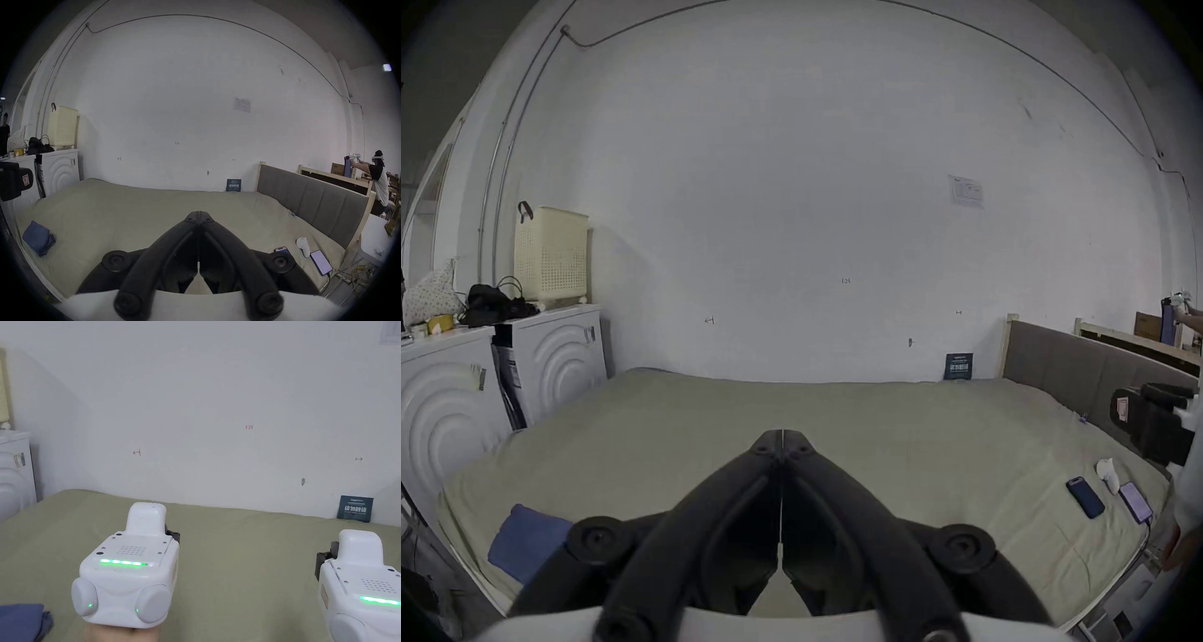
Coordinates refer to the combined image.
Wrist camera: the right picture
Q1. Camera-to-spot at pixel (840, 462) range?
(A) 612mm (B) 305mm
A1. (A)

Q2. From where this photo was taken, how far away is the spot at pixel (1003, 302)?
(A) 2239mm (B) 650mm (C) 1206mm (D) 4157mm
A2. (C)

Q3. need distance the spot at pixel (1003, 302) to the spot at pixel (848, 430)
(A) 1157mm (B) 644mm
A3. (A)

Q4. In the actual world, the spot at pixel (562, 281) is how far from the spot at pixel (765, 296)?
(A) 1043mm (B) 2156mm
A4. (A)

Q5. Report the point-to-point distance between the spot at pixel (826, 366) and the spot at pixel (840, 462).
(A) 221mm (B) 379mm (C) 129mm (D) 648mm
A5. (D)

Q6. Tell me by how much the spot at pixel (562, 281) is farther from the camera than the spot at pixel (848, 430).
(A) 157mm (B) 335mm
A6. (A)

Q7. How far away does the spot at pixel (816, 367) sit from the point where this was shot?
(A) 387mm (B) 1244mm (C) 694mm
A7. (B)

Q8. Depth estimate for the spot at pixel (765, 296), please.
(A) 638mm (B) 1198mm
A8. (B)

